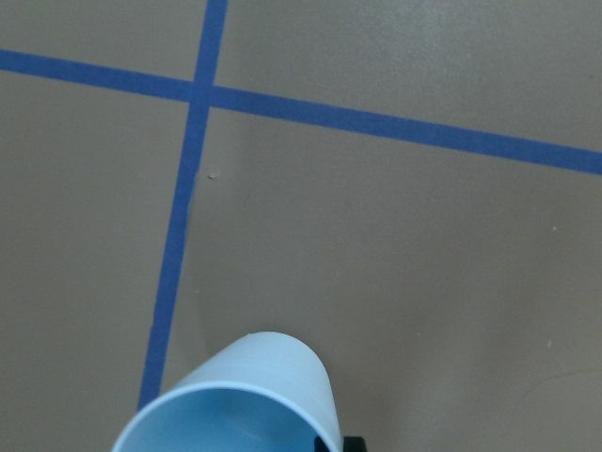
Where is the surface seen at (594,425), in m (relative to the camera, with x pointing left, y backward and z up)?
(-0.138, -0.203, -0.094)

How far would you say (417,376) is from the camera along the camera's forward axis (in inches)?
8.19

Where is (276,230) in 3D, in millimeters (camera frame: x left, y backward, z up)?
(11, -210, -2)

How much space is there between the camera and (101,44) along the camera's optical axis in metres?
0.212

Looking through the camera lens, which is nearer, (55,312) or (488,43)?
(488,43)

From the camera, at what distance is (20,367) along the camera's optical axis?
0.222m

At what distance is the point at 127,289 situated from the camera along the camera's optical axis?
216 mm

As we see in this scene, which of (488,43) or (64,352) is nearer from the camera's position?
(488,43)

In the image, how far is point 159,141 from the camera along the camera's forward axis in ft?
0.695

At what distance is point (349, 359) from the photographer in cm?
21.0

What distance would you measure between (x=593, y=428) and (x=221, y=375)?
17.8 centimetres

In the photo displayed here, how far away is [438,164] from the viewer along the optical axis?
0.203 metres

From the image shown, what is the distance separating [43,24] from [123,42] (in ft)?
0.137

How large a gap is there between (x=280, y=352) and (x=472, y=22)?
6.75 inches

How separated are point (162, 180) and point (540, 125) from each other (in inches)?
7.05

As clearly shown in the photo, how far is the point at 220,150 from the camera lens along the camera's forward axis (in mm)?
210

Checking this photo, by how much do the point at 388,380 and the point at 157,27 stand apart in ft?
0.665

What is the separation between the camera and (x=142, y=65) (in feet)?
0.692

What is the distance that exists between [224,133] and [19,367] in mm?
159

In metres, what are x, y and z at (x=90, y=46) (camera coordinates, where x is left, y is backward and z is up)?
(0.102, -0.212, 0.087)
